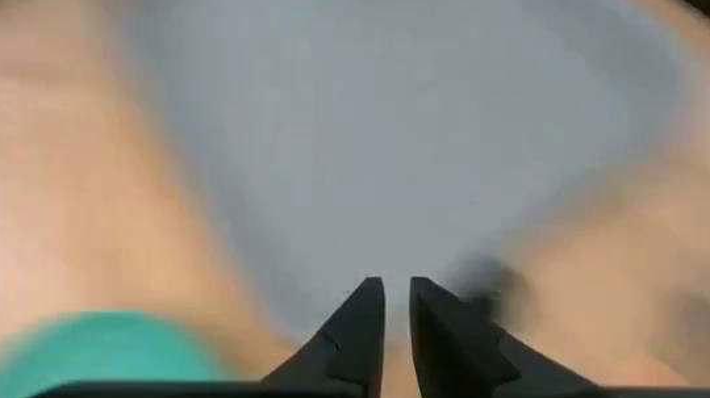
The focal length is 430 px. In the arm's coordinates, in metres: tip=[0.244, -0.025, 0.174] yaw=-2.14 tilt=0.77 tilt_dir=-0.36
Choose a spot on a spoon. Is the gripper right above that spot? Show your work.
Spoon: at (485, 280)
Spot straight below the gripper: (425, 364)
Offset right in the picture ≈ 0.041 m
Offset up in the picture ≈ 0.051 m
Picture right, in the arm's axes = (cos(yaw), sin(yaw)) = (cos(-2.14), sin(-2.14)) = (-0.539, -0.842)
Picture up, in the arm's axes = (-sin(yaw), cos(yaw)) = (0.842, -0.539)
Move = offset right · picture right + offset up · picture up = 0.041 · (-0.539, -0.842) + 0.051 · (0.842, -0.539) = (0.021, -0.062) m
New position = tip + move = (0.244, -0.025) + (0.021, -0.062) = (0.265, -0.087) m
Length of the move = √(0.021² + (-0.062)²) = 0.065 m
Lined up (within 0.02 m)? 0.065 ≥ 0.02, so no
